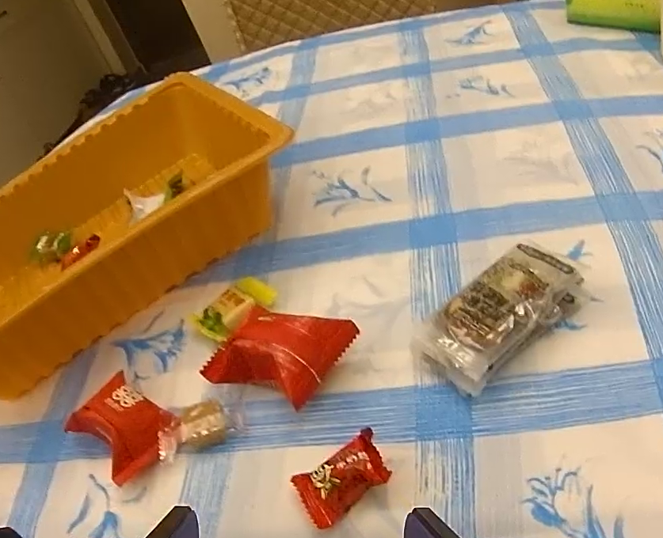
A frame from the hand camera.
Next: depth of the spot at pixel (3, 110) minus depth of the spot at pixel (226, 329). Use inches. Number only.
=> 76.8
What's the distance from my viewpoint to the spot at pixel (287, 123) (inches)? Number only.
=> 19.4
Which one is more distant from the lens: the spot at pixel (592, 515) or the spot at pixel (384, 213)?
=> spot at pixel (384, 213)
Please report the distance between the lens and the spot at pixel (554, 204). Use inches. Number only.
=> 12.9
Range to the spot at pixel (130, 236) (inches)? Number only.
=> 12.1
